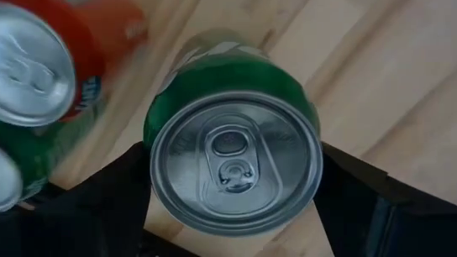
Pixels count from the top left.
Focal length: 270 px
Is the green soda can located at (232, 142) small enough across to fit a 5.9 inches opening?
yes
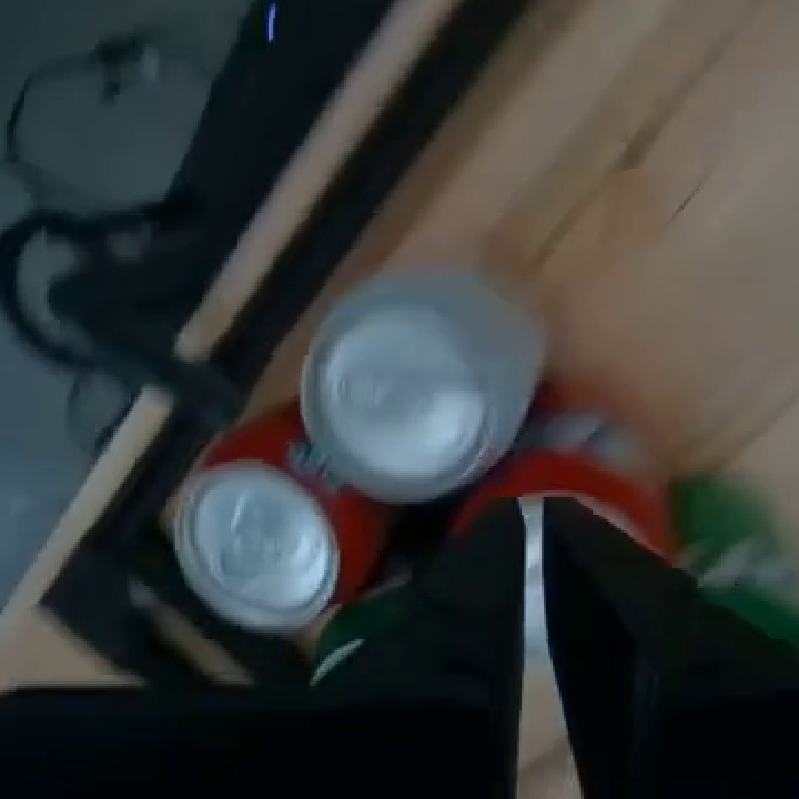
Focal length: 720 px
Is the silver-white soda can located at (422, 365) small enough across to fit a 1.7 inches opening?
no
